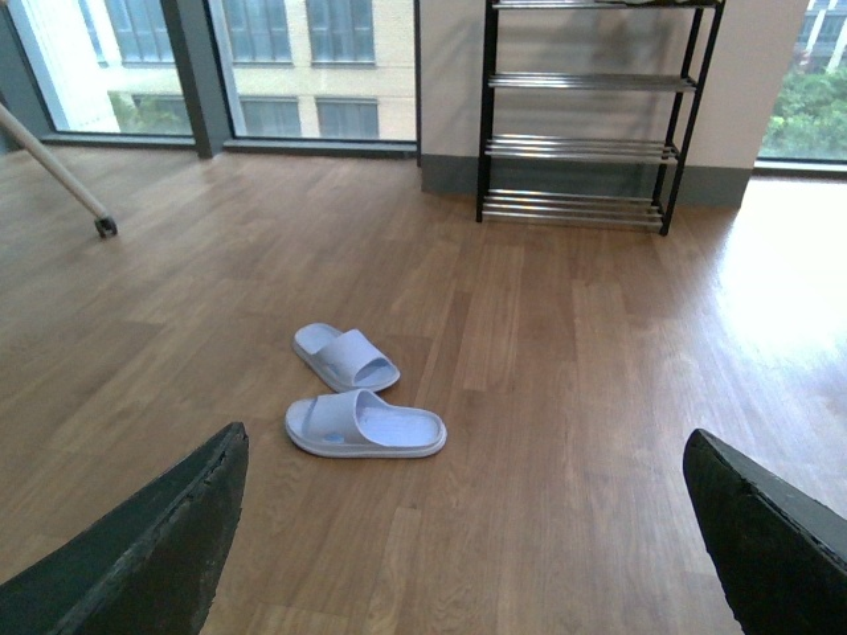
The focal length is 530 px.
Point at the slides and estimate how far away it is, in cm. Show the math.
Position in the image: (346, 356)
Edge pixels: (322, 380), (366, 336)
Size in the image = sqrt((366 - 322)**2 + (380 - 336)**2) = 62 px
True size ~ 10.7 cm
Distance = focal length * true size / size in the image = 530 * 10.7 / 62 = 91.5 cm
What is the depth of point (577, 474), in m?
0.73
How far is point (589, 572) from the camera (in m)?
0.61
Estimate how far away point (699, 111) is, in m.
1.36
